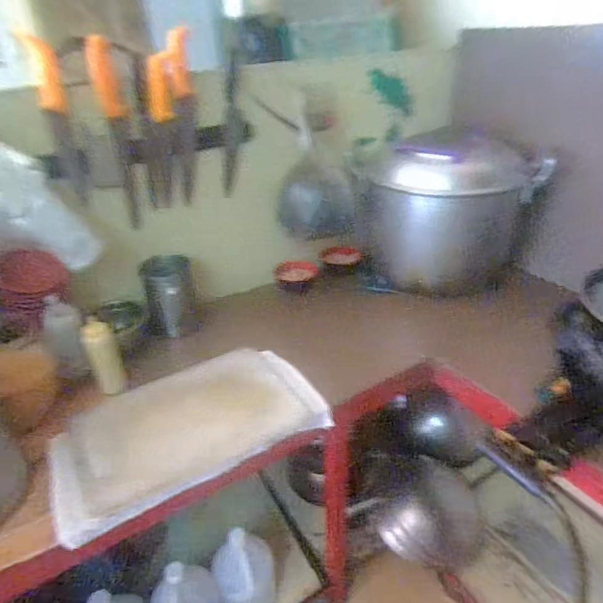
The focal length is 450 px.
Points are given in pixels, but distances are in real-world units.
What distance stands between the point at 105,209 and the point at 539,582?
1.395 meters

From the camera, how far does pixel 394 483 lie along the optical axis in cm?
139.2

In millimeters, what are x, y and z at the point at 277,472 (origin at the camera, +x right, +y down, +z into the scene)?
(-70, 508, 1348)

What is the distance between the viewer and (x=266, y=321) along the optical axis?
122.9 centimetres

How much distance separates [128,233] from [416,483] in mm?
1091

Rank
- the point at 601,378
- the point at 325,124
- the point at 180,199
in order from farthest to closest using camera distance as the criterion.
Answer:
the point at 325,124, the point at 180,199, the point at 601,378

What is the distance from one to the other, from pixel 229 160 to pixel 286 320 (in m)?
0.449

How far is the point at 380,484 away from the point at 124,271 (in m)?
0.967

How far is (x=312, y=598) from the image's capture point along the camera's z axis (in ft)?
4.098

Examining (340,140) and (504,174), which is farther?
(340,140)

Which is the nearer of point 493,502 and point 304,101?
point 304,101

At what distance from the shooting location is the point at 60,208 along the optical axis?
861 millimetres

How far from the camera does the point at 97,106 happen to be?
0.851 m

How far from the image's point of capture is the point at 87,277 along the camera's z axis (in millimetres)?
938

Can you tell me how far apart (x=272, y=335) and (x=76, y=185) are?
600 millimetres

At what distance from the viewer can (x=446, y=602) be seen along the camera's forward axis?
1241 mm

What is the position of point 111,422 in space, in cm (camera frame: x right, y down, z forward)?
(-37.3, 23.6, 89.0)

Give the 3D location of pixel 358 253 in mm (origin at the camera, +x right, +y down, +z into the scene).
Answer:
(156, -133, 1246)

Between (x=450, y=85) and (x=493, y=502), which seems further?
(x=493, y=502)

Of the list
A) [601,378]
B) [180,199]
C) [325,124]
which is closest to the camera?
[601,378]

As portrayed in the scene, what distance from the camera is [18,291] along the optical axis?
2.799 feet

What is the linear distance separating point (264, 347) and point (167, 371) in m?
0.287

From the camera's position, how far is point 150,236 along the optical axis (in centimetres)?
102.0
